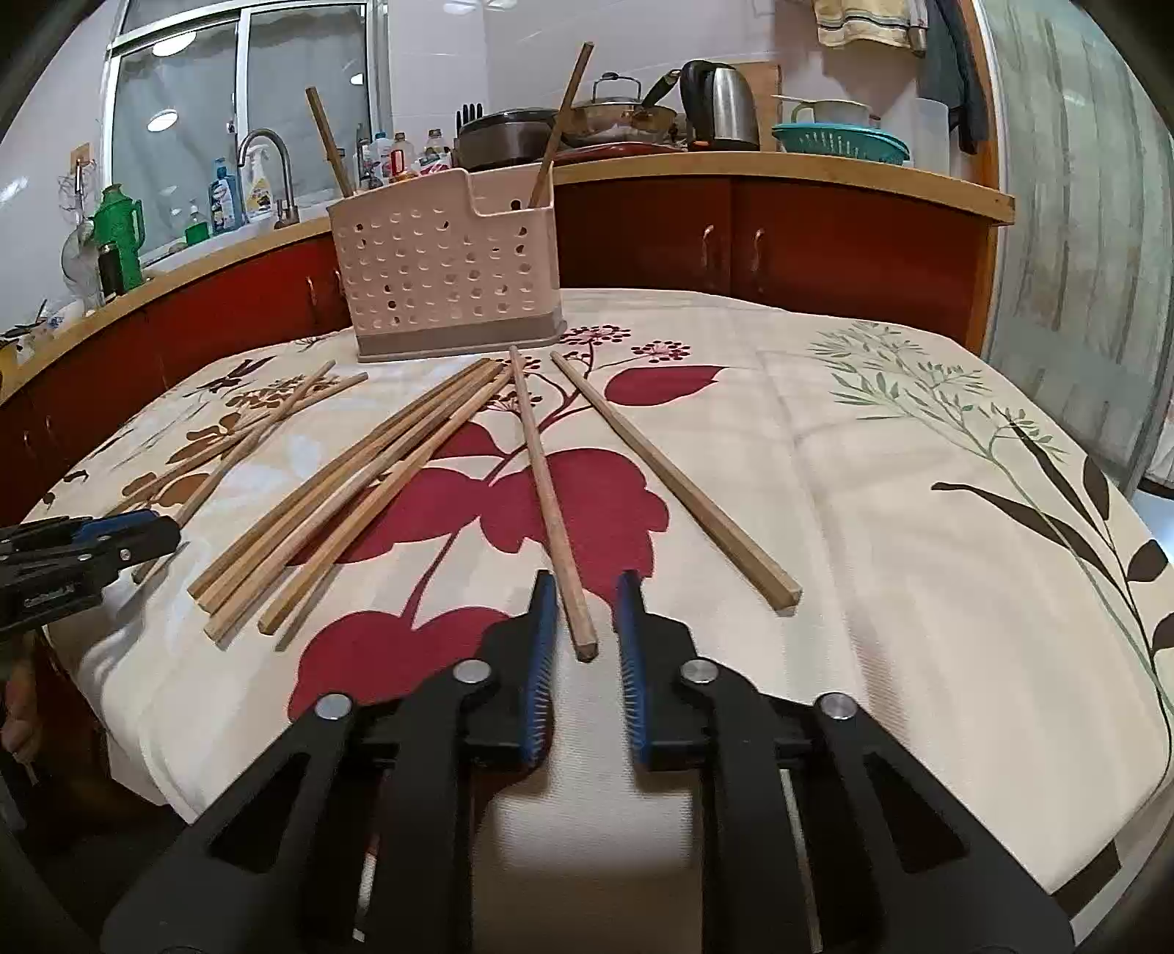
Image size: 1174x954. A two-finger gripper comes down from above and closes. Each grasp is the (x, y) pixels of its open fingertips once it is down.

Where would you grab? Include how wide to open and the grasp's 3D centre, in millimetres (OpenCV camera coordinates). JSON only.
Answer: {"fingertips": [[508, 487], [576, 474]], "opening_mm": 29, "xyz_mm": [-18, 3, 184]}

